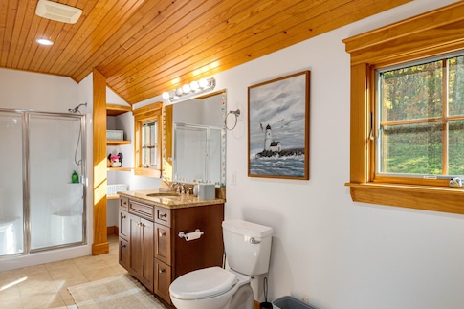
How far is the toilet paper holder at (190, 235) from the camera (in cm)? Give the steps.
Opposite edges: (178, 237), (204, 233)
True size ≈ 21.5 cm
Apparent size = √((204 − 178)² + (237 − 233)²) = 26 px
Focal length ≈ 310 px
Distance = focal length × true size ÷ apparent size = 310 × 21.5 ÷ 26 = 256.3 cm
